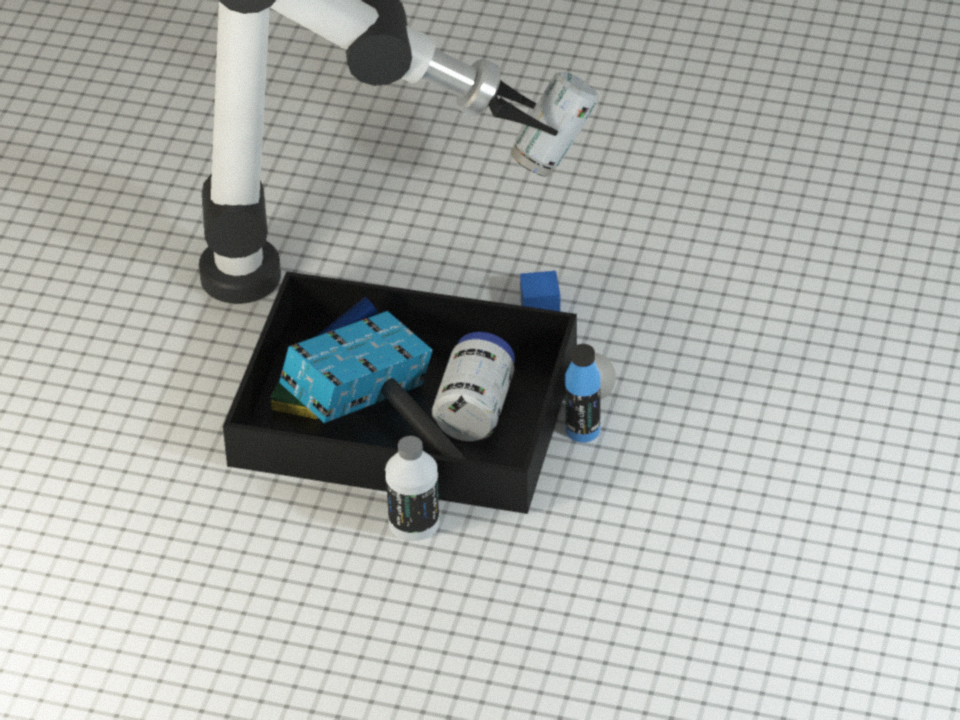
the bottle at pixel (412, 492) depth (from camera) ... 4.00 m
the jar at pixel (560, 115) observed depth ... 4.25 m
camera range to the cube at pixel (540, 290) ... 4.32 m
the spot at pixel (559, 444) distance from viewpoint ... 4.18 m
